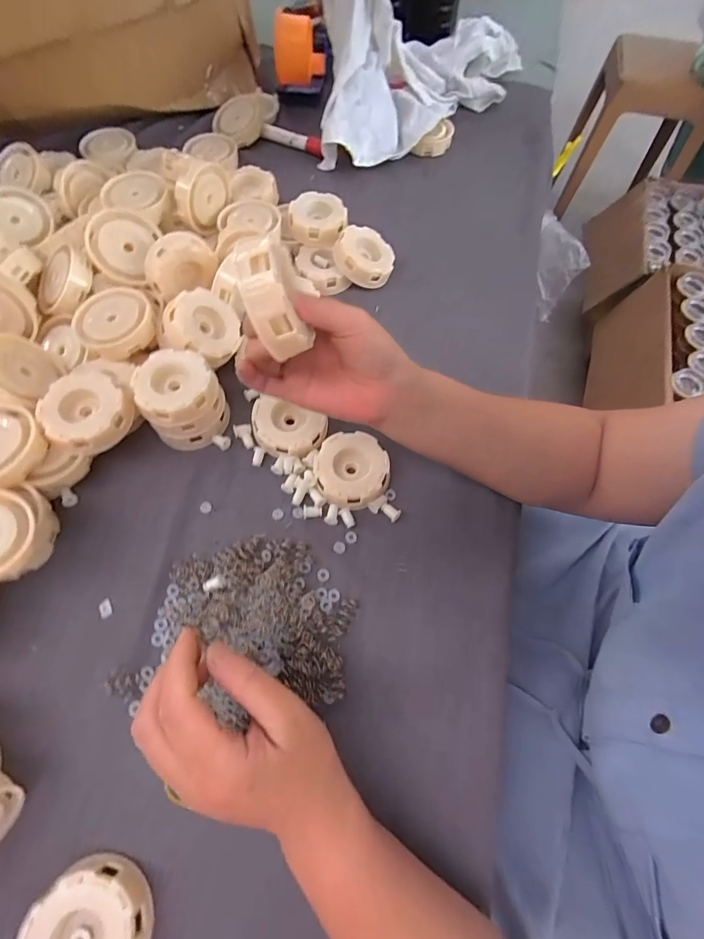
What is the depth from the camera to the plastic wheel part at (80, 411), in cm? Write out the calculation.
Opposite edges: (52, 384), (120, 441)
Real size across the line of sight ≈ 7.3 cm
Apparent size = √((120 − 52)² + (441 − 384)²) = 89 px
Focal length ≈ 420 px
Depth = focal length × real size / apparent size = 420 × 7.3 / 89 = 34.4 cm
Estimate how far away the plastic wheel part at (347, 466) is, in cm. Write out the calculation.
Opposite edges: (356, 431), (356, 510)
Real size across the line of sight ≈ 6.9 cm
Apparent size = 510 − 431 = 79 px
Depth = focal length × real size / apparent size = 420 × 6.9 / 79 = 36.7 cm
